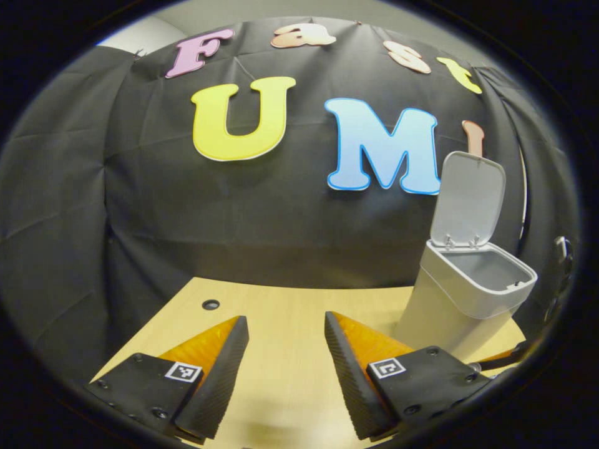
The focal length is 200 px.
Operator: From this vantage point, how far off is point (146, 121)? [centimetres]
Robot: about 47.8 centimetres
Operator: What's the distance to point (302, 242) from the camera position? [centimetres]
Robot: about 59.3 centimetres
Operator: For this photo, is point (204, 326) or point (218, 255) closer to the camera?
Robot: point (204, 326)
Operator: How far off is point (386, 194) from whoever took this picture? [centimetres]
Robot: about 54.8 centimetres
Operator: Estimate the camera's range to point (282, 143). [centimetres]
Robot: about 51.2 centimetres
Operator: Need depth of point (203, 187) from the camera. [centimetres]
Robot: about 54.9 centimetres
